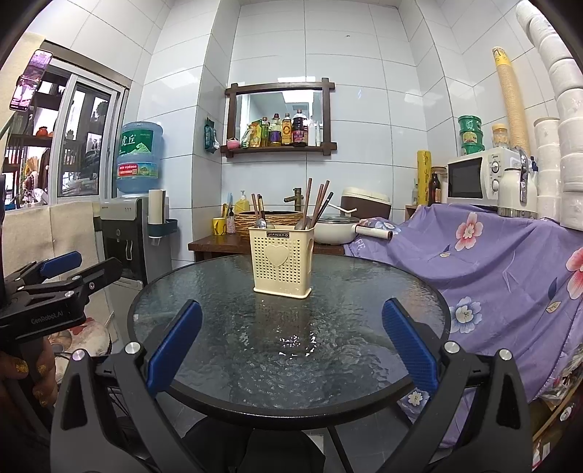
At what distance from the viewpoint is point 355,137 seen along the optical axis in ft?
4.52

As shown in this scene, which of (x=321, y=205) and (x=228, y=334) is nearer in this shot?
(x=228, y=334)

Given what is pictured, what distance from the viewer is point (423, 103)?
1.26 meters

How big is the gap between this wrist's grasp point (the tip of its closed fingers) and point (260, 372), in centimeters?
19.8

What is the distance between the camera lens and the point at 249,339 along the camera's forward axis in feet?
1.10

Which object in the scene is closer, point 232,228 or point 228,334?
point 228,334

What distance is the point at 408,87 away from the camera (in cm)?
125.3

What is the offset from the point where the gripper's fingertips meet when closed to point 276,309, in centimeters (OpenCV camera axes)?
(-3.2, 11.6, 31.7)

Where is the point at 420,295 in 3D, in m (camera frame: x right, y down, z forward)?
(0.318, 0.149, 0.471)

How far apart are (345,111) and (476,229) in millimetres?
1148

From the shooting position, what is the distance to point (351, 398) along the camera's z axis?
0.668 feet

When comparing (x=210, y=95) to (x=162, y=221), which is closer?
(x=162, y=221)

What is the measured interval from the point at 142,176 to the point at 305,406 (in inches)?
46.72

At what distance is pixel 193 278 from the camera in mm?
614

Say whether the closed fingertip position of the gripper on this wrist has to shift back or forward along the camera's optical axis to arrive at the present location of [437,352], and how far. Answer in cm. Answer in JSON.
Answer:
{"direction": "back", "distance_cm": 6.2}

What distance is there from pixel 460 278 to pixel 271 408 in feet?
2.33

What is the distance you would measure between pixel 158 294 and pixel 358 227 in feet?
2.85

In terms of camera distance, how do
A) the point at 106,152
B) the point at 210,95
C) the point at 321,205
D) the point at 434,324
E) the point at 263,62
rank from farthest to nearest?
the point at 263,62, the point at 210,95, the point at 106,152, the point at 321,205, the point at 434,324

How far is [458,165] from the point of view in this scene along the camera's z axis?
2.859 ft

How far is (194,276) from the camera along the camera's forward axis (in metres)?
0.63

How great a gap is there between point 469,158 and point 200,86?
1494 millimetres

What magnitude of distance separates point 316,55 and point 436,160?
1.17 m

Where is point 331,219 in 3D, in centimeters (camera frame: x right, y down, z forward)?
(19.6, -7.8, 109.1)

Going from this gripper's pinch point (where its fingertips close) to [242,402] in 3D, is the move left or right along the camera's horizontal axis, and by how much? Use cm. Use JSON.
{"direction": "left", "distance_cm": 5.6}

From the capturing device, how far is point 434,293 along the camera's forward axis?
0.47 m

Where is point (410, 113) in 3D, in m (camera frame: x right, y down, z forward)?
(0.872, -0.893, 1.292)

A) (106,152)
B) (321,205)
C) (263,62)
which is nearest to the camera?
(321,205)
